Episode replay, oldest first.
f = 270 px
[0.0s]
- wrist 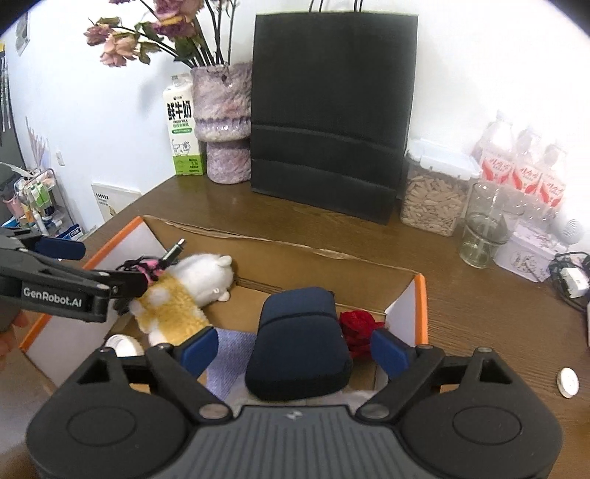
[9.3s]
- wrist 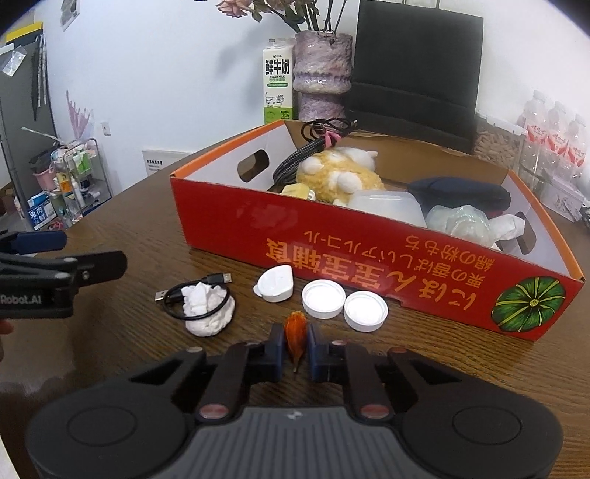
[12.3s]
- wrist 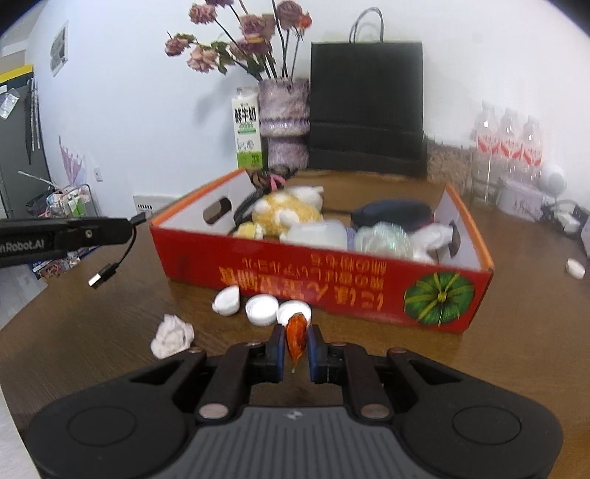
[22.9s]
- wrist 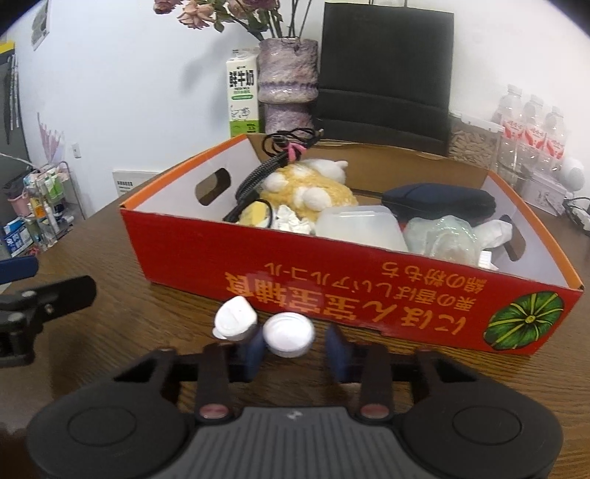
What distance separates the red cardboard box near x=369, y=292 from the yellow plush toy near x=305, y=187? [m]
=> 0.131
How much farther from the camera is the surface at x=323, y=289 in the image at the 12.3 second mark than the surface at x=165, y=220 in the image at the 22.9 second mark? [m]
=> 0.074
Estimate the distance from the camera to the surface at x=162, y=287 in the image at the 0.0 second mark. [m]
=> 0.235
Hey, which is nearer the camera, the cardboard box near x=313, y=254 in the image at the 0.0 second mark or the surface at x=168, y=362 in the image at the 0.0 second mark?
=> surface at x=168, y=362 in the image at the 0.0 second mark
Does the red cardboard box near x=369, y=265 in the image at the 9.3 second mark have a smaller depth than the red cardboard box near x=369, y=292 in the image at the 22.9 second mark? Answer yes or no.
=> No
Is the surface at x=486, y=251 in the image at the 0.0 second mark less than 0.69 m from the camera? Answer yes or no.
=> Yes
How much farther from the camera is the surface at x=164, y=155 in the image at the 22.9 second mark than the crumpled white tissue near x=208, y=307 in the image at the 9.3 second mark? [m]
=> 0.677
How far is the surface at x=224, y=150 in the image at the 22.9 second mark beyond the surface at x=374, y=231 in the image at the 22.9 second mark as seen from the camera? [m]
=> 0.098
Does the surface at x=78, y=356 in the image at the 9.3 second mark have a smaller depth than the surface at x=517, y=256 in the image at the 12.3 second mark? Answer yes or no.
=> Yes
